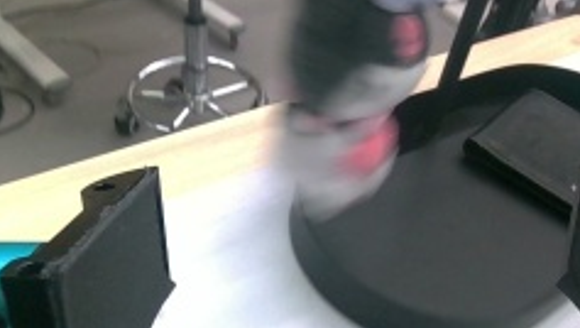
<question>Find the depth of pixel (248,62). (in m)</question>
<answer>1.604 meters</answer>
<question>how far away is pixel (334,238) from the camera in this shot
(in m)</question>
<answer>0.284 meters</answer>
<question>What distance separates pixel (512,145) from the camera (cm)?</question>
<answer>34.2 centimeters</answer>
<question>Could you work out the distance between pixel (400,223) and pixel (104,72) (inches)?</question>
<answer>53.6 inches</answer>
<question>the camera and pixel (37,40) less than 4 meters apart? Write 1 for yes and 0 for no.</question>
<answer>1</answer>
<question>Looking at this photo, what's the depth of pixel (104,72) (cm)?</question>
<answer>150.1 centimeters</answer>
